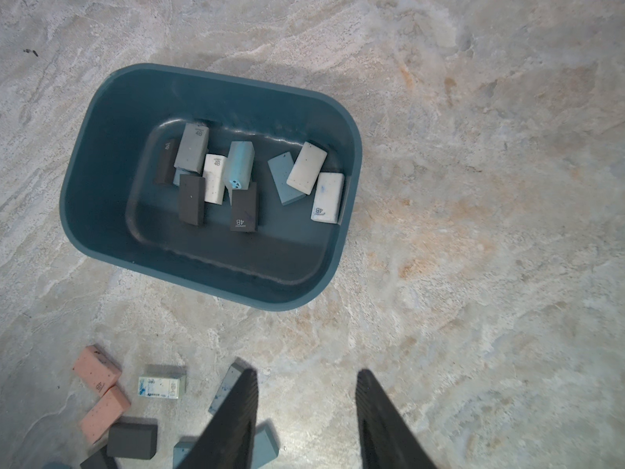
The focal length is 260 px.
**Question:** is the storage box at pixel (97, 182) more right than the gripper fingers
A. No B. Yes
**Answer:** A. No

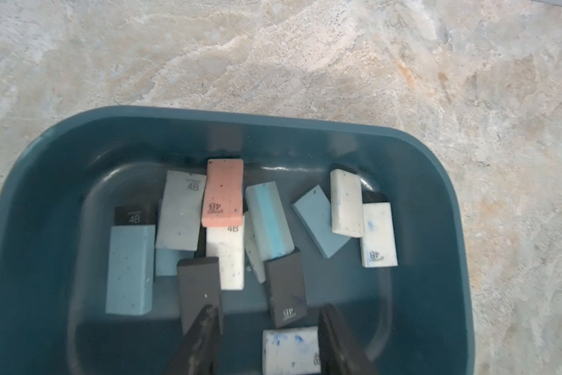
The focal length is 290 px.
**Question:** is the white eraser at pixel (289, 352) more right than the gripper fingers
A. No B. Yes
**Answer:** B. Yes

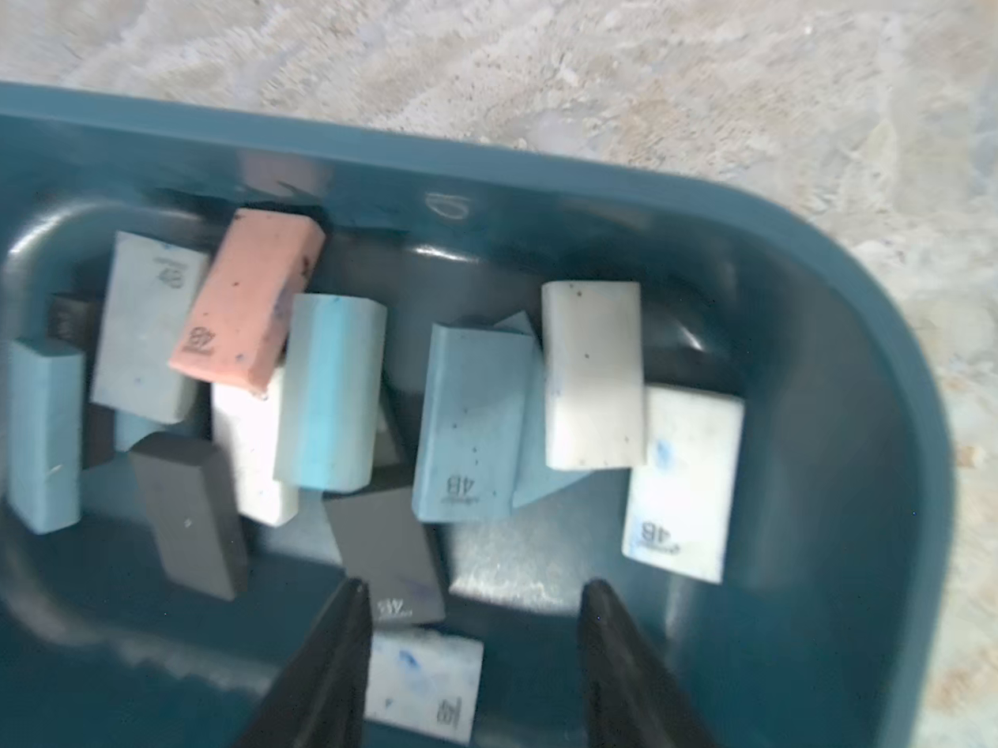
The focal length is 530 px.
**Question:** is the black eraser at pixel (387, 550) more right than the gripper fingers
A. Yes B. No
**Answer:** B. No

